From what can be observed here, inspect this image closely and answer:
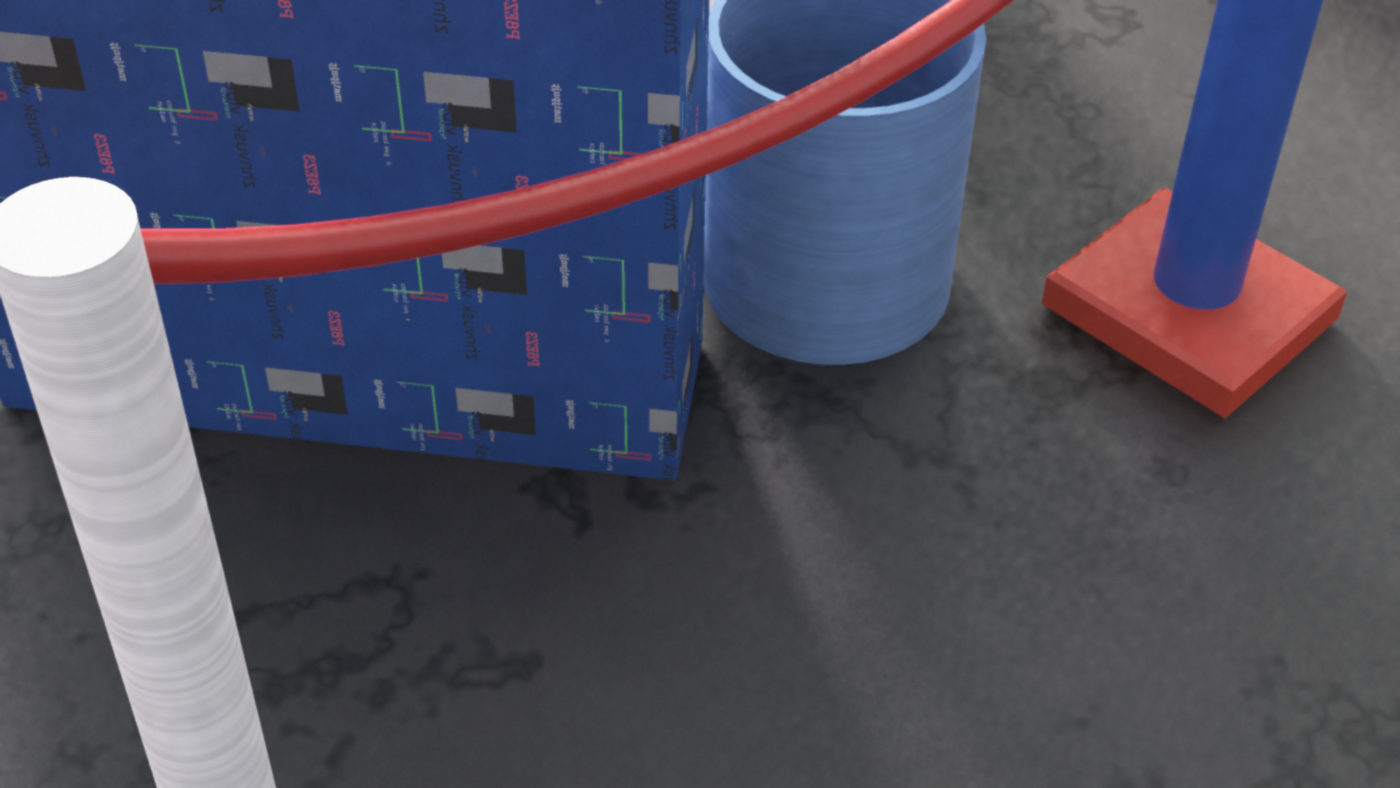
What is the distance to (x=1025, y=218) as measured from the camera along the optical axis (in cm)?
65.0

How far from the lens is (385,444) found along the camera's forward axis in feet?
1.885

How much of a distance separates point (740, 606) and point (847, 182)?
0.386 feet

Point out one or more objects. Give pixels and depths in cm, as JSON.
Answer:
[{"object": "mug", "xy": [840, 191], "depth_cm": 55.5}]

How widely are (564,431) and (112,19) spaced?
0.534 feet

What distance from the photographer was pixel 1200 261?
0.587m

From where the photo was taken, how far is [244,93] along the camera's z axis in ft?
1.607

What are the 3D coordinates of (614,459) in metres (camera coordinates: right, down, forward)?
(-0.024, 0.018, 0.566)

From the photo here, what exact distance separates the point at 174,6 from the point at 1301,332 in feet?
1.083

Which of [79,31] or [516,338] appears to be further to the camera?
[516,338]

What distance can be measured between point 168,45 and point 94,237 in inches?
8.70

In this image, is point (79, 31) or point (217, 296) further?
point (217, 296)

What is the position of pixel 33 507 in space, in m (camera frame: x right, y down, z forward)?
(-0.183, 0.031, 0.560)

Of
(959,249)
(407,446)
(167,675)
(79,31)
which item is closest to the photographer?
(167,675)

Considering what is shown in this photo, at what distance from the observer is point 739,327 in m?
0.608

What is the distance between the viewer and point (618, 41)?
18.27 inches

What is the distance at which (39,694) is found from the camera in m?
0.517

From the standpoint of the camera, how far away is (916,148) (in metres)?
0.550
